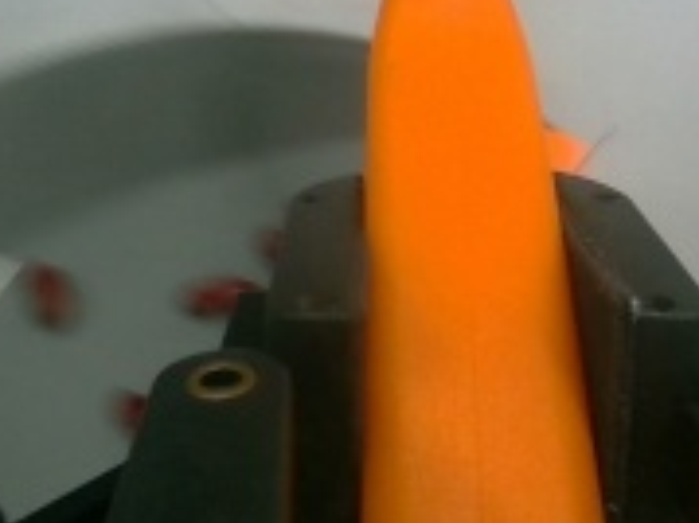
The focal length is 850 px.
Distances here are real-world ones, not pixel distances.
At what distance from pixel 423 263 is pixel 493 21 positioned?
0.041 m

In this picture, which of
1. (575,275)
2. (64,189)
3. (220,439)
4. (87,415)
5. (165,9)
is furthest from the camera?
(165,9)

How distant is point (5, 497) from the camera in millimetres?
167

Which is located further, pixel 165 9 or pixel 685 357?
pixel 165 9

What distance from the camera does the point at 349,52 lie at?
8.77 inches

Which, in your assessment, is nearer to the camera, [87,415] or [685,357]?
[685,357]

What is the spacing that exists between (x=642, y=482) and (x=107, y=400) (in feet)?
0.407

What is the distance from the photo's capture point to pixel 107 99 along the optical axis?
0.202 m

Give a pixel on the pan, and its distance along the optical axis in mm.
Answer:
(37,181), 198 mm

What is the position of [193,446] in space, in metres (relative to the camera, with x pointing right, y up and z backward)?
(-0.012, -0.014, -0.065)

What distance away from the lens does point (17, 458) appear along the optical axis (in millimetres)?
172

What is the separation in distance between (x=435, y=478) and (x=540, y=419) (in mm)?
11

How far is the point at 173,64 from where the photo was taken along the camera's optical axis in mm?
212

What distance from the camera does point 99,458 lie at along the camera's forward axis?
0.169 metres

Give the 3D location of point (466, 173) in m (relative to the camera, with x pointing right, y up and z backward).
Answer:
(0.013, 0.010, -0.095)

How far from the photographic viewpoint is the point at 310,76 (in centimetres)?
22.1

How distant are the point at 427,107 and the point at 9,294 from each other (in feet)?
0.430

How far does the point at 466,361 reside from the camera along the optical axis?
0.272ft
